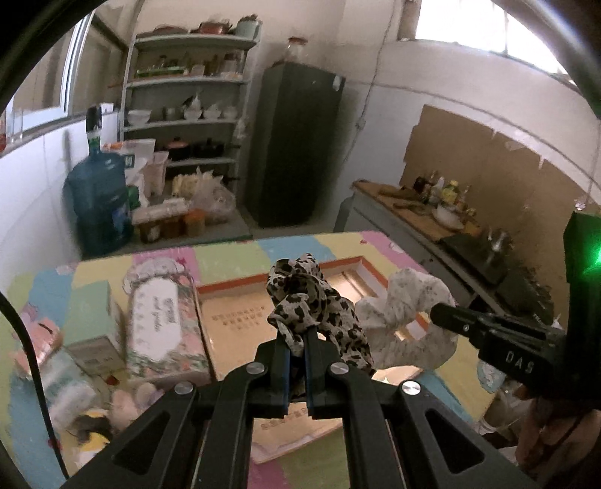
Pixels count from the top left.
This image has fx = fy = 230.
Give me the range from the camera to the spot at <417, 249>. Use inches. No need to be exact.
around 36 in
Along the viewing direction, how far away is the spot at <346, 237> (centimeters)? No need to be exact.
around 54 cm
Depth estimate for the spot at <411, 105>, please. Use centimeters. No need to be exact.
around 122 cm
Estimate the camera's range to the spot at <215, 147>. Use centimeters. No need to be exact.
around 164 cm
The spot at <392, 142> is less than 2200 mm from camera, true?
yes
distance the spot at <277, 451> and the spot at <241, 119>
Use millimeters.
around 1896 mm
